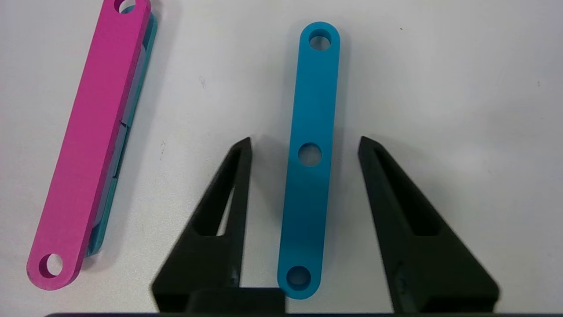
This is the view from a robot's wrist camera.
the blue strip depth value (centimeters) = 11
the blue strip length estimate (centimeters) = 11
